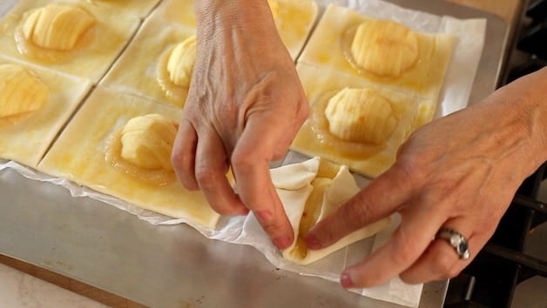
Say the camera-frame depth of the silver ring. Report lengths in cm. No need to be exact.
57 cm
